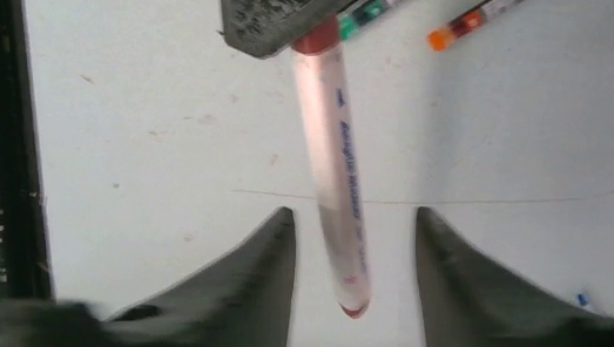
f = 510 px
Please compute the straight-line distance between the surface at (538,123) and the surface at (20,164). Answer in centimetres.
26.3 cm.
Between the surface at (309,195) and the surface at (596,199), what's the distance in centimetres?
16.0 cm.
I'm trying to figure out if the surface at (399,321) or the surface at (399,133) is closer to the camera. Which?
The surface at (399,133).
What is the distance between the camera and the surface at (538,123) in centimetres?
25.2 cm.
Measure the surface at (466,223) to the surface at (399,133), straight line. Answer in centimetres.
6.5 cm.
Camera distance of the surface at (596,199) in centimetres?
26.7 cm.
